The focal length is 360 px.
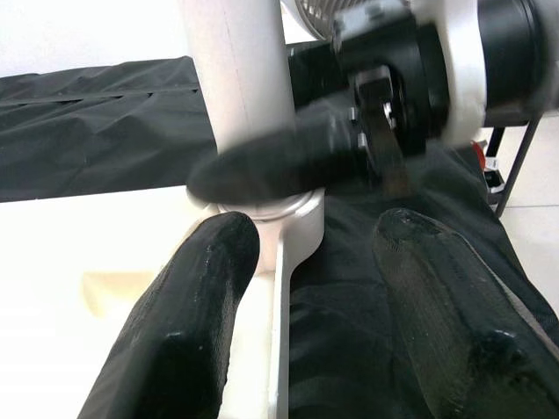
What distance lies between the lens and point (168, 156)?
0.928 feet

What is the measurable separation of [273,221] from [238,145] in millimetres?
34

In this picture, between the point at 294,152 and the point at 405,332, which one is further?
the point at 294,152

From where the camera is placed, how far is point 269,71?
0.445 feet

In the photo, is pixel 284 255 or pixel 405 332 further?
pixel 284 255

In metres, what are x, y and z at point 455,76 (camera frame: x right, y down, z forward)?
(0.058, -0.043, 0.115)

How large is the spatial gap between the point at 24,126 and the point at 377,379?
15.56 inches

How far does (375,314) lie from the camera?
157 millimetres

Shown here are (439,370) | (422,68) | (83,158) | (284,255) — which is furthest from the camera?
(83,158)

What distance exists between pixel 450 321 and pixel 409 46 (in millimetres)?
93

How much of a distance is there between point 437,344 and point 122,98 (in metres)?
0.401

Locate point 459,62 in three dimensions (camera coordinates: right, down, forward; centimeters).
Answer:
(5.8, -4.7, 11.4)

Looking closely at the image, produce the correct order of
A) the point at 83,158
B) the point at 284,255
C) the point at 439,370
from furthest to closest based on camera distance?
the point at 83,158 > the point at 284,255 > the point at 439,370

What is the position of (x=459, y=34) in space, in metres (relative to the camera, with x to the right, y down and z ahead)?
(0.058, -0.056, 0.113)

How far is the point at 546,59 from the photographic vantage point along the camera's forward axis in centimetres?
11.6

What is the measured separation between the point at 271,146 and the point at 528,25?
0.307 ft

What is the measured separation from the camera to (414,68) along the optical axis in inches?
4.59

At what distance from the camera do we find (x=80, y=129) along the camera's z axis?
1.097 ft

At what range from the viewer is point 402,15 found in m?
0.117

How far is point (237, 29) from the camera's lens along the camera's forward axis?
13.1cm

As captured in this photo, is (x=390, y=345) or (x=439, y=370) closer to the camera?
(x=439, y=370)

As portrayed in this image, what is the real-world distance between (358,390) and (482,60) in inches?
4.89

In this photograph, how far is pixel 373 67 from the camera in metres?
0.122
